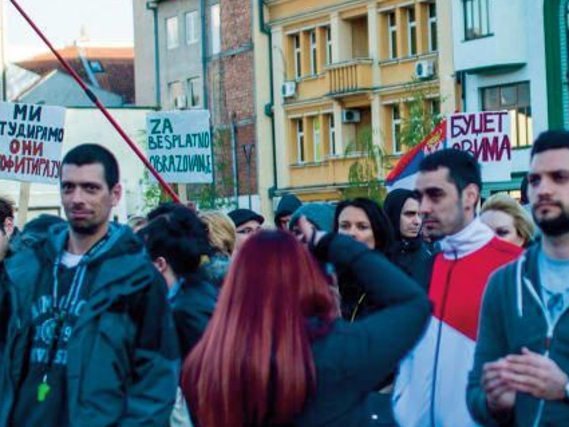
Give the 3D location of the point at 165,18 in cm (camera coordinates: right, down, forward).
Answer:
(-540, -890, 6959)

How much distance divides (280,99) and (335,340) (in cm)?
5579

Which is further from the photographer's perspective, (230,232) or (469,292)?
(230,232)

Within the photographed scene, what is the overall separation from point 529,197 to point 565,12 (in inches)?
1639

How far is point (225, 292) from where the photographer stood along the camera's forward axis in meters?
4.33

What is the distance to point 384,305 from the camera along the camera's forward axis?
4642mm

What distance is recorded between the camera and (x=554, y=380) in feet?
13.9

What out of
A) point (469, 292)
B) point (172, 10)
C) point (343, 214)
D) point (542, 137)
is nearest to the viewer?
point (542, 137)

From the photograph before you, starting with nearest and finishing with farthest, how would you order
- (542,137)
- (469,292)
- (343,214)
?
(542,137)
(469,292)
(343,214)

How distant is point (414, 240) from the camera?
350 inches

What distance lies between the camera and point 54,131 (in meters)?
14.2

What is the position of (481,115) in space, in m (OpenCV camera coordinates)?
(2.16, -1.08, 16.54)

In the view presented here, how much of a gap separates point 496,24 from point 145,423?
138 feet

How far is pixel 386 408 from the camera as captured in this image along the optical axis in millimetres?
5717

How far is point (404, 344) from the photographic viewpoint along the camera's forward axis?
4.49 meters

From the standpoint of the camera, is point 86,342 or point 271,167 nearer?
point 86,342

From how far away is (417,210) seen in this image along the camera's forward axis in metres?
9.28

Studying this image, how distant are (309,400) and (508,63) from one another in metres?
42.9

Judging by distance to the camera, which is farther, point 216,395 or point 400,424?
point 400,424

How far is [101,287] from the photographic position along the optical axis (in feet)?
18.9

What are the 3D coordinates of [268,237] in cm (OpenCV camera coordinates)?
(-5, 7, 436)

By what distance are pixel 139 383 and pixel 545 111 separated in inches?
1603

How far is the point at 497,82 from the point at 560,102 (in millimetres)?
2891
